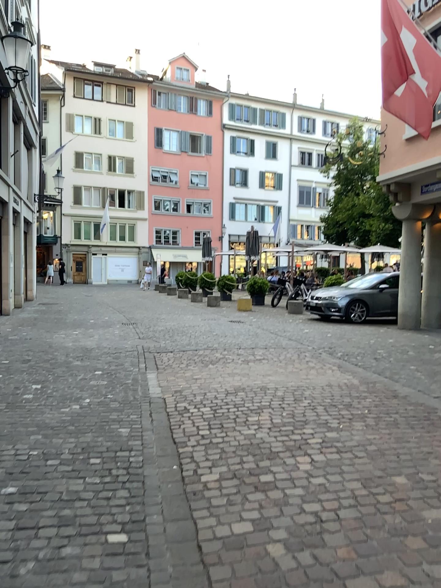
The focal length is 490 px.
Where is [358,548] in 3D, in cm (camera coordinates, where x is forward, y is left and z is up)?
(228, -65, -122)

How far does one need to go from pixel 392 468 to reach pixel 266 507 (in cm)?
101

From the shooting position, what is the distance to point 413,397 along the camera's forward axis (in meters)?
4.94

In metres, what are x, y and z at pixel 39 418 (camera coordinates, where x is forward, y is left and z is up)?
(4.25, 1.57, -1.14)

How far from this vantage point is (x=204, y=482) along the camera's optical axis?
3.05m

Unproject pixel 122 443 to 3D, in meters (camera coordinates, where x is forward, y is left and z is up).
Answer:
(3.73, 0.75, -1.19)

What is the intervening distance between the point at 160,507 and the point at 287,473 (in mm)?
865

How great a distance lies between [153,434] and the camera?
395 centimetres

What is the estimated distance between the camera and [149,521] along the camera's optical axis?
2.59 metres

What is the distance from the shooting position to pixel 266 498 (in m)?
2.81

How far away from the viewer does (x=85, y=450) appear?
3.57 metres

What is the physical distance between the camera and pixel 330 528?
8.10ft

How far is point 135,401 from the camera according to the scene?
4828 millimetres

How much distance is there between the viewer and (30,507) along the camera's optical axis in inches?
106
